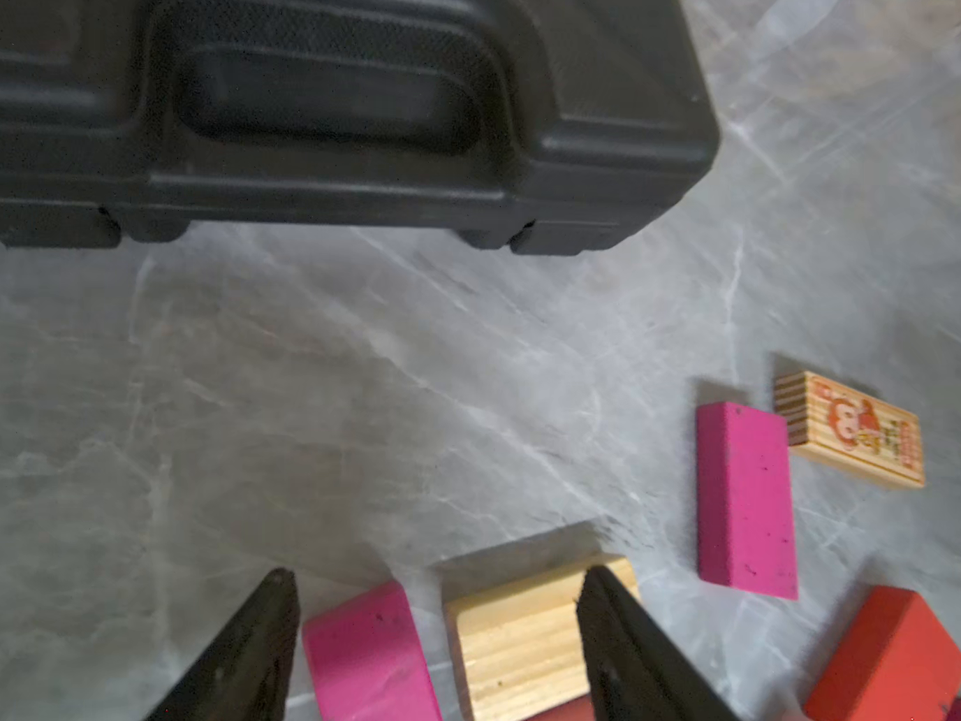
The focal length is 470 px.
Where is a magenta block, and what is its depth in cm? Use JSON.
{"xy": [373, 659], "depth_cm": 12.4}
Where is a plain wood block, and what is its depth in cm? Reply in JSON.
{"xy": [517, 650], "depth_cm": 13.4}
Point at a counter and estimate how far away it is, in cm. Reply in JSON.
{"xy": [132, 390], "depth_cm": 13.9}
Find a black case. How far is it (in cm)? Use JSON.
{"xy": [235, 84], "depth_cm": 13.1}
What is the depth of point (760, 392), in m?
0.20
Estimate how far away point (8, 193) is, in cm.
11.2
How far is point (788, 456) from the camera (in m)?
0.18
